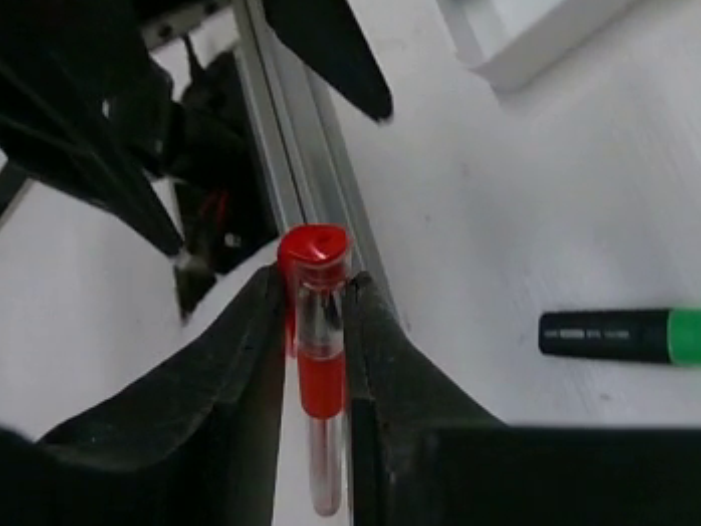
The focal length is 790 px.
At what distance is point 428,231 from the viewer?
1.664 feet

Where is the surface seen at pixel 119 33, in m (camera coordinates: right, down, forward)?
(-0.079, -0.079, 0.264)

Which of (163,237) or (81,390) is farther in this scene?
(81,390)

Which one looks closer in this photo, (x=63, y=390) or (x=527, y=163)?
(x=527, y=163)

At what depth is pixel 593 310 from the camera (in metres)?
0.415

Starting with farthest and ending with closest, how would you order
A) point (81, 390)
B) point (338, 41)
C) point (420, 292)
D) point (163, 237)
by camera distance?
point (81, 390) → point (420, 292) → point (338, 41) → point (163, 237)

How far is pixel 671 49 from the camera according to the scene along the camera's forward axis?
1.356ft

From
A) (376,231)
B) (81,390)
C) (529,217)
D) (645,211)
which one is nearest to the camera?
(645,211)

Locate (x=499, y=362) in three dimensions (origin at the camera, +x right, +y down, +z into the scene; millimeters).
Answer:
(84, 56, 457)

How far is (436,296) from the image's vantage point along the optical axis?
495 mm

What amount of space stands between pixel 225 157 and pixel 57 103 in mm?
417

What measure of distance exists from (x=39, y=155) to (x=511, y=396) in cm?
29.4

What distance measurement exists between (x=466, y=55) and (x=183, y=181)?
10.94 inches

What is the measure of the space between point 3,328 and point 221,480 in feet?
2.997

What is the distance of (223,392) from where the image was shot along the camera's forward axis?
0.294 ft

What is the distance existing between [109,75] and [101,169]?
57mm

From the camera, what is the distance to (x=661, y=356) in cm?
38.1

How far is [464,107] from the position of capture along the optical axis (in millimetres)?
504

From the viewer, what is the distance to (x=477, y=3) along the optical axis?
1.665 ft

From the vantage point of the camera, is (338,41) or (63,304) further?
(63,304)

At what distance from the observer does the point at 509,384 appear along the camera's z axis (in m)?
0.451

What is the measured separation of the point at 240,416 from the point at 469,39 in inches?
17.31

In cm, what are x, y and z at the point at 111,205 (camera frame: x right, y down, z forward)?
(-7.2, -1.7, 23.7)
